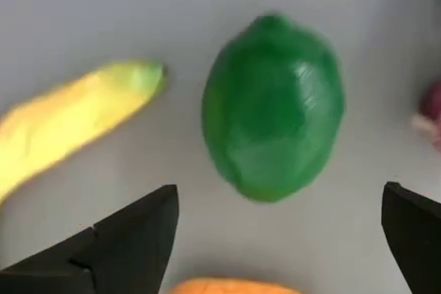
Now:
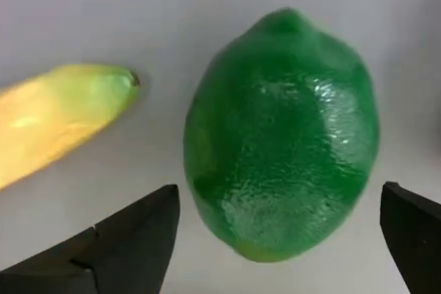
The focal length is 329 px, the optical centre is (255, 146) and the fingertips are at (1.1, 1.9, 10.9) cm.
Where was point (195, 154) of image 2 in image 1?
[211, 122]
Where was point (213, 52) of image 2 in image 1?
[220, 46]
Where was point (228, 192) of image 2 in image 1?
[236, 147]
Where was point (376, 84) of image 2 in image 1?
[344, 66]
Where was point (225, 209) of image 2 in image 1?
[234, 160]
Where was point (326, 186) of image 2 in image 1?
[307, 139]
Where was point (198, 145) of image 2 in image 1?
[213, 116]
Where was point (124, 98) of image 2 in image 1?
[157, 85]
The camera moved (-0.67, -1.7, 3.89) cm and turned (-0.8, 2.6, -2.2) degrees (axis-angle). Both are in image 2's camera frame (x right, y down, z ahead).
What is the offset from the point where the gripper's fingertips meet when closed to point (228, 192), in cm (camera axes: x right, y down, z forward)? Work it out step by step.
Same point in image 1: (236, 147)
Lens distortion: small
Corrected for the turn = (236, 147) rotated by (0.8, -2.6, 2.2) degrees = (221, 141)
Parallax in y = 141 - 192 = -51 px
Pixels from centre = 141 - 146 = -5 px
Depth = (focal length · move down - pixels from centre · move ahead) / parallax = (329 · (-1.7) - (-5) · 3.89) / (-51) = (-559.3 - (-19.45)) / (-51) = -539.85 / (-51) = 10.6 cm
Right of the camera = (x - centre x) · depth / focal length = (228 - 255) · 10.6 / 329 = -0.9 cm
Down from the camera = (y - centre y) · depth / focal length = (192 - 146) · 10.6 / 329 = 1.5 cm
Offset = (right, down, depth) - fingertips = (-0.9, 1.5, 10.6) - (1.1, 1.9, 10.9) = (-2.0, -0.4, -0.3) cm
Would the fingertips close on that exact spot? yes
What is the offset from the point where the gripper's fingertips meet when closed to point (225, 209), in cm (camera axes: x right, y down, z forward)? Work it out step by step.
Same point in image 1: (234, 160)
Lens distortion: small
Corrected for the turn = (234, 160) rotated by (0.8, -2.6, 2.2) degrees = (219, 154)
Parallax in y = 154 - 209 = -55 px
Pixels from centre = 154 - 146 = 8 px
Depth = (focal length · move down - pixels from centre · move ahead) / parallax = (329 · (-1.7) - 8 · 3.89) / (-55) = (-559.3 - 31.12) / (-55) = -590.42 / (-55) = 10.7 cm
Right of the camera = (x - centre x) · depth / focal length = (225 - 255) · 10.7 / 329 = -1.0 cm
Down from the camera = (y - centre y) · depth / focal length = (209 - 146) · 10.7 / 329 = 2.0 cm
Offset = (right, down, depth) - fingertips = (-1.0, 2.0, 10.7) - (1.1, 1.9, 10.9) = (-2.1, 0.1, -0.2) cm
Would the fingertips close on that exact spot? maybe
